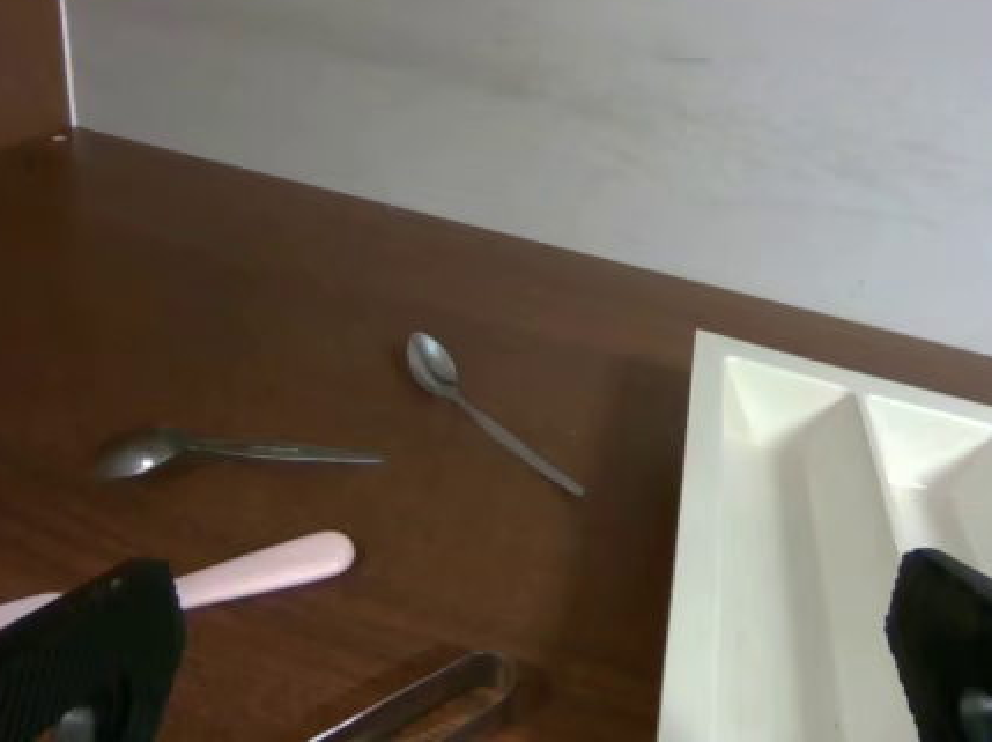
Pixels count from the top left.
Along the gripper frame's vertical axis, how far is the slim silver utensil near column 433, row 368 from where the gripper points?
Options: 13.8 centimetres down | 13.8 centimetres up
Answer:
13.8 centimetres down
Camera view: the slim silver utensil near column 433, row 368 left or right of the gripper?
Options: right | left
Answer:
left
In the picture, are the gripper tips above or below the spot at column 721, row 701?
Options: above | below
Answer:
above
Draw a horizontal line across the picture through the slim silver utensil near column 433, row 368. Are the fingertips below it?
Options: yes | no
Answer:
yes
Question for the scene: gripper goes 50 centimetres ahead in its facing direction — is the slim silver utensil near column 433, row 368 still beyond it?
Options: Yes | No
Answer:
No
